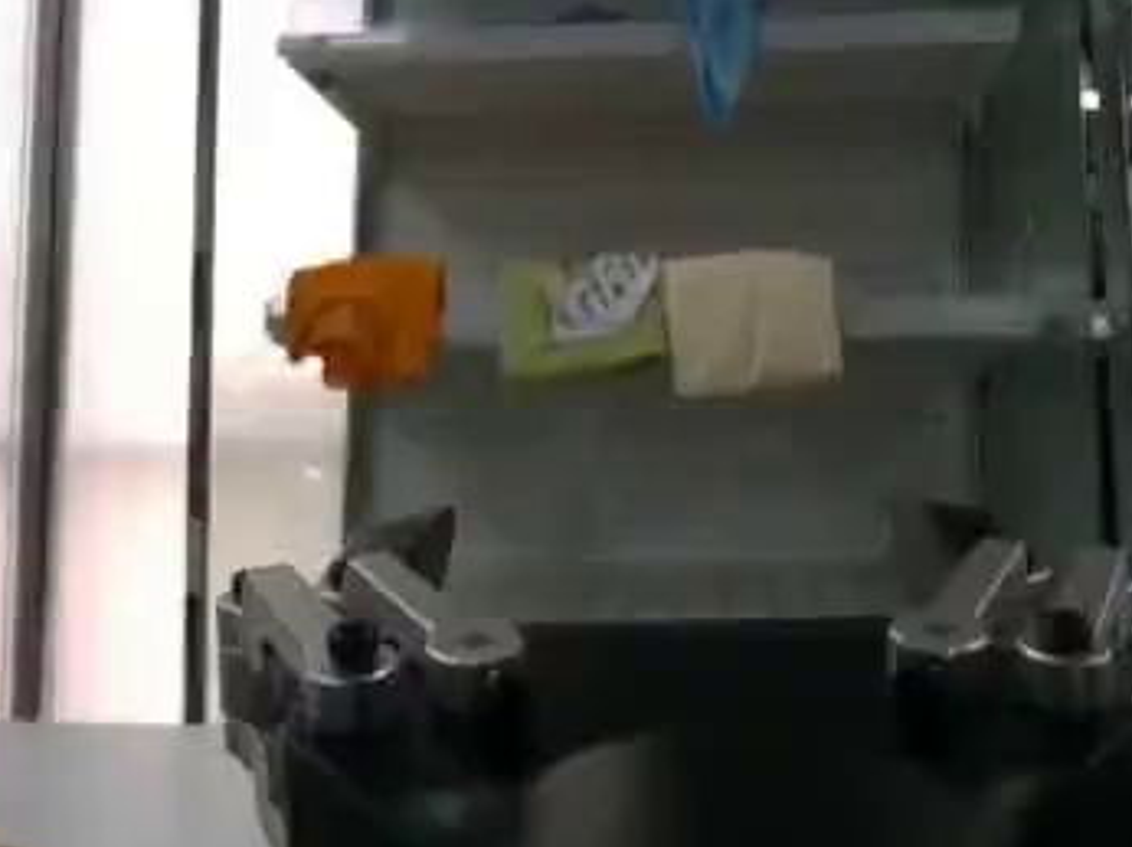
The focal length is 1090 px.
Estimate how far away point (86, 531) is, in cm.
191.7
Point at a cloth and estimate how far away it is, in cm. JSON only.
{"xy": [747, 302], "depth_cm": 121.4}
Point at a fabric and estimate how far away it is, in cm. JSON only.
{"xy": [580, 325], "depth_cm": 122.0}
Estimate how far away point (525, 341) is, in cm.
122.1
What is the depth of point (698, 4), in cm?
126.6
